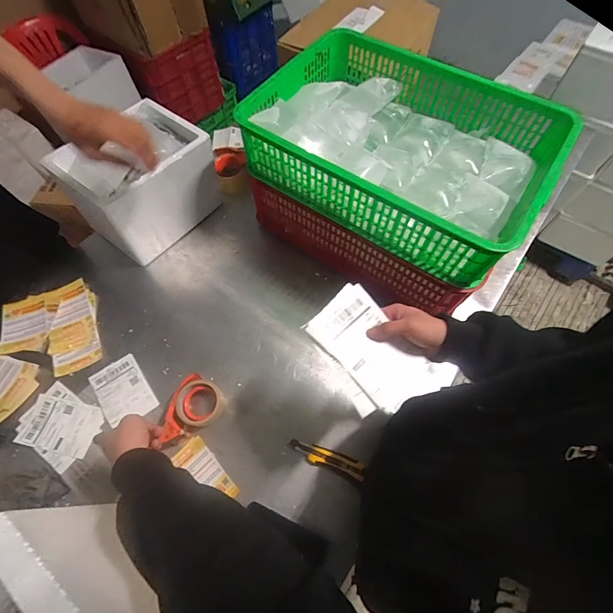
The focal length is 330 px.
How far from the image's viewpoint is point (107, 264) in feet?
3.108

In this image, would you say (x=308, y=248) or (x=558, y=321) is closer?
(x=308, y=248)

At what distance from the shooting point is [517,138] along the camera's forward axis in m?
0.713

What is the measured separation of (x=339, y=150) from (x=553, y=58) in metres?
1.542

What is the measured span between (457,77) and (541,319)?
56.33 inches

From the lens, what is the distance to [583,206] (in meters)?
1.362

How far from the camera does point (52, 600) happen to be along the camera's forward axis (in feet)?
1.008

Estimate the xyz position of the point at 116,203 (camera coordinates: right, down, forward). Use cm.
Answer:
(-40.6, -22.1, 70.4)

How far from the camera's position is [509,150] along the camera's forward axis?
72.1cm

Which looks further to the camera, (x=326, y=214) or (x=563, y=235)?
(x=563, y=235)

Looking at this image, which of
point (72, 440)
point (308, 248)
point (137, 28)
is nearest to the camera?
point (72, 440)

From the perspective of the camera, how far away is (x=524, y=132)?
0.698m

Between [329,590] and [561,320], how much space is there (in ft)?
6.034

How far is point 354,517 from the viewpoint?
0.617 metres

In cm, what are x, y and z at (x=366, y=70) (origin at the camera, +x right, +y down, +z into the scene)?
(15.0, -58.7, 82.0)

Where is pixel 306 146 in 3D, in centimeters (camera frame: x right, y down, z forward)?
(-0.1, -35.3, 72.5)

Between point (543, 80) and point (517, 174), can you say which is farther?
point (543, 80)

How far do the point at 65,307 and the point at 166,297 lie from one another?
24.1 cm

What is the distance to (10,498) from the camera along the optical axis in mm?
597

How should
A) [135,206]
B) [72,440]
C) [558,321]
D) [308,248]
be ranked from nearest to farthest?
[72,440]
[135,206]
[308,248]
[558,321]

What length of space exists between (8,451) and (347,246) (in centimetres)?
83.1

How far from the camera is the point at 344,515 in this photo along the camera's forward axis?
0.619 m

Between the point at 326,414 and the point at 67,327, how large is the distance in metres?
0.641
